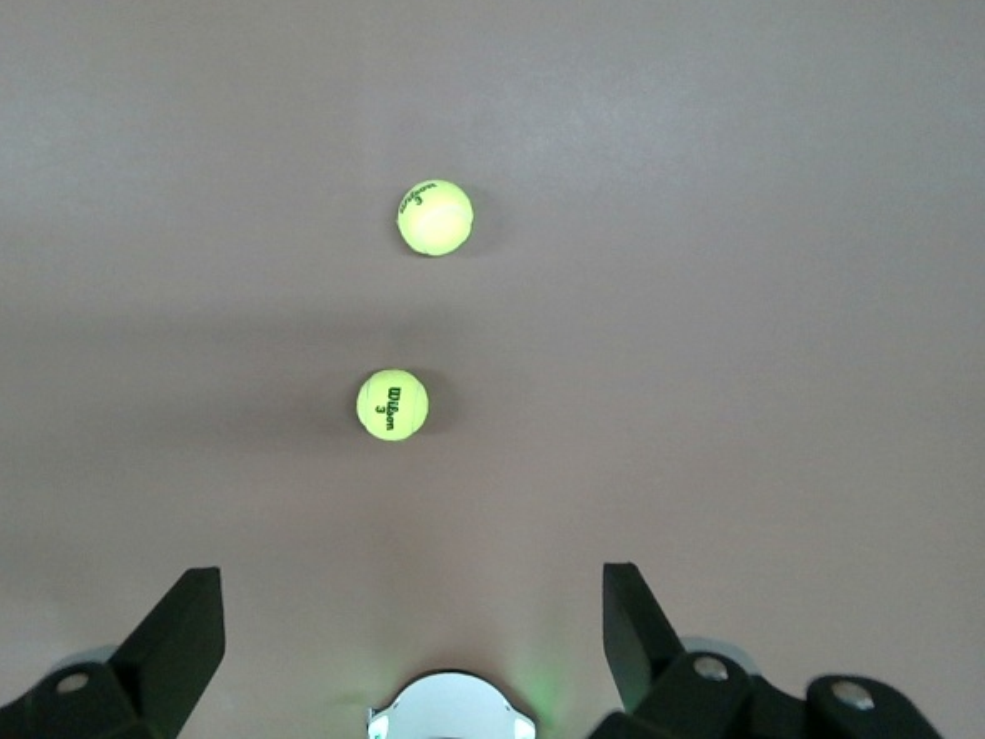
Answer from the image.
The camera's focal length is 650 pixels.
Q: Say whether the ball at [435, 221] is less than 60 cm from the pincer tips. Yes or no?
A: yes
